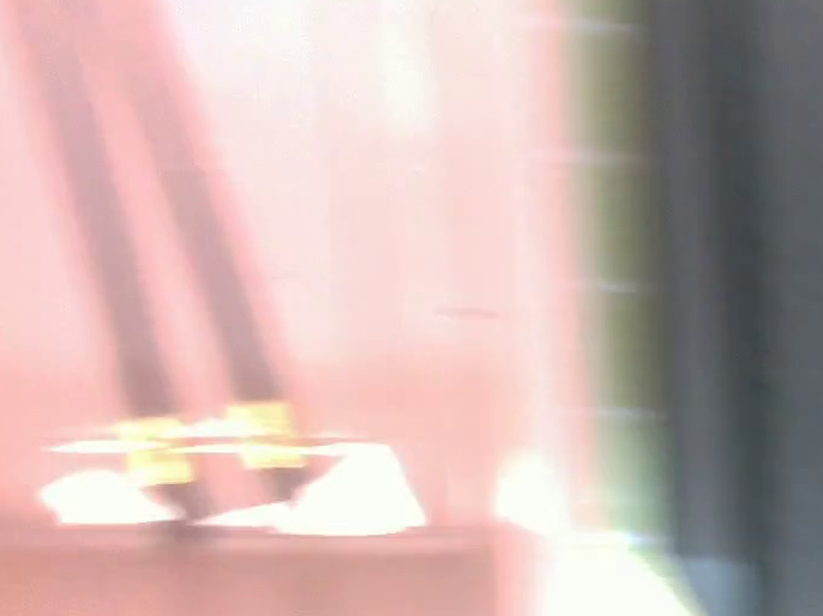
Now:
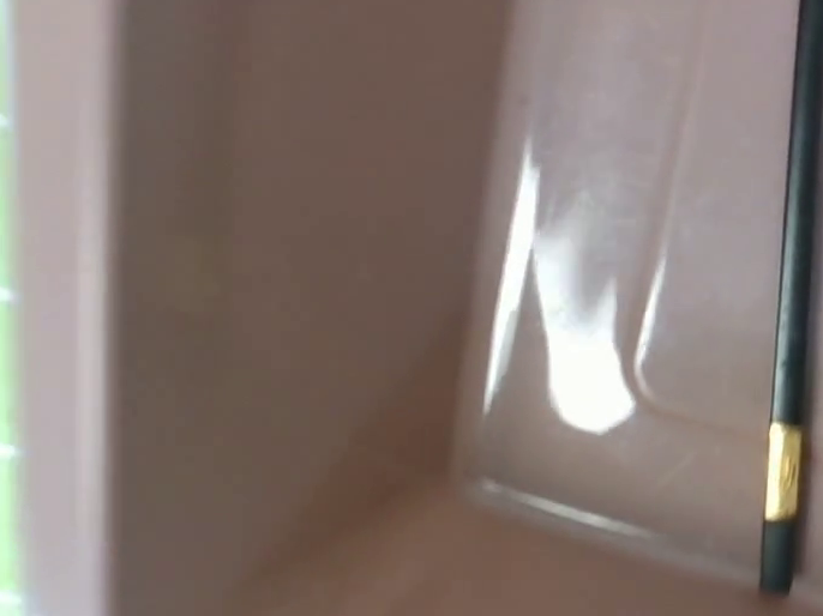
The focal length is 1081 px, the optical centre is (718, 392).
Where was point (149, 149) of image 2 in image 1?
out of view
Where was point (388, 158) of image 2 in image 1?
out of view
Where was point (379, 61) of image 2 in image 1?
out of view
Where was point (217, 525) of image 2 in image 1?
out of view
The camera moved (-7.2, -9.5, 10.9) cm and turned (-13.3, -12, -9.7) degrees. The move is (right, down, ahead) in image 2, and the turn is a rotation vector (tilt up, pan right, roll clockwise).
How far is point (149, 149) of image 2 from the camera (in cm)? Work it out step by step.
Same point in image 1: out of view, so can't triangulate
Depth ≈ 14.5 cm
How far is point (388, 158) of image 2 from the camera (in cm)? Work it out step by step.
Same point in image 1: out of view, so can't triangulate
Depth ≈ 19.1 cm
